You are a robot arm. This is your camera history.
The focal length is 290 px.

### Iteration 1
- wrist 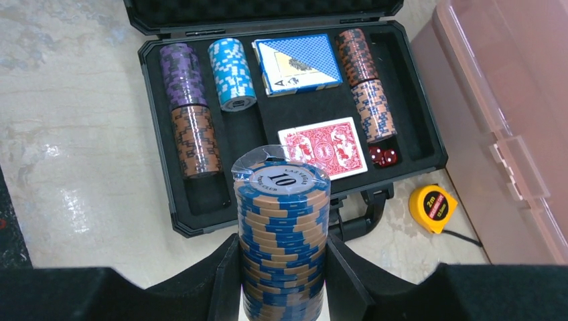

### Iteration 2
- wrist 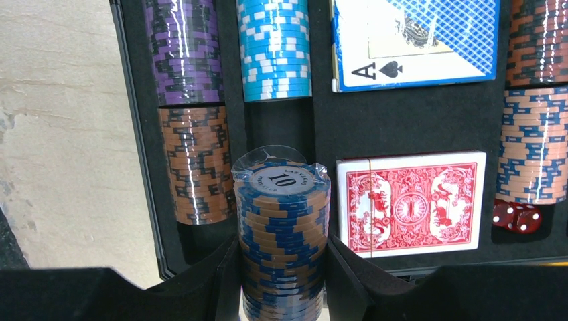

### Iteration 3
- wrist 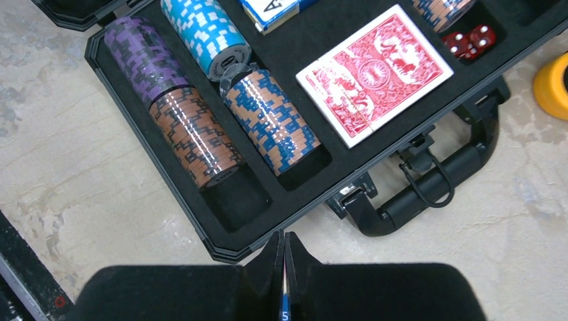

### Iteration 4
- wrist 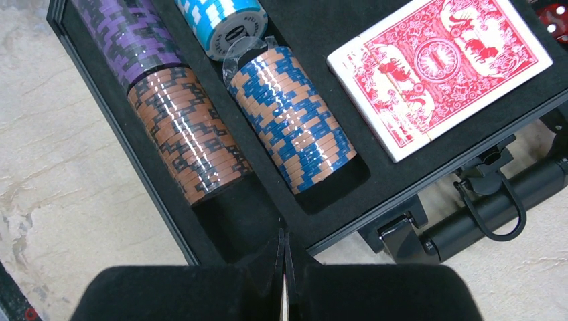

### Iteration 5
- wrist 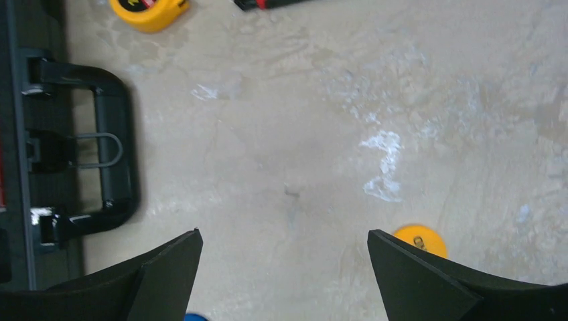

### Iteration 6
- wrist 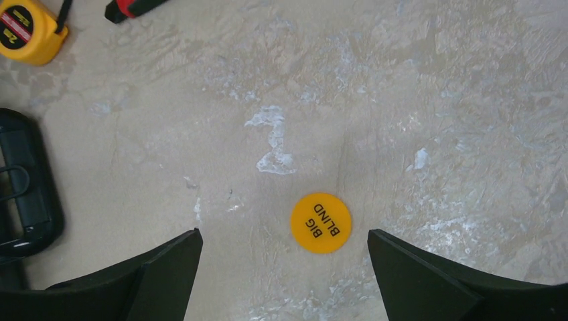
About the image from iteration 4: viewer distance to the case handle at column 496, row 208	6.9in
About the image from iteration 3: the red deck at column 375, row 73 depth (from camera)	8.0in
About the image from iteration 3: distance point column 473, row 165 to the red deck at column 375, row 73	4.4in
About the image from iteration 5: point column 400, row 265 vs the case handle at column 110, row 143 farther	the case handle at column 110, row 143
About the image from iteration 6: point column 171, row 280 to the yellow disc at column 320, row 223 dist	5.7in
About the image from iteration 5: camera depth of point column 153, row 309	3.6in
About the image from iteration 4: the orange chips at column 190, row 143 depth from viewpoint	5.6in
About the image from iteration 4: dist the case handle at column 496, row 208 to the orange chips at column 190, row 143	7.2in
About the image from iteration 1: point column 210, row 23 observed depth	12.8in
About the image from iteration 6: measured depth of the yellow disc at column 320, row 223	9.2in
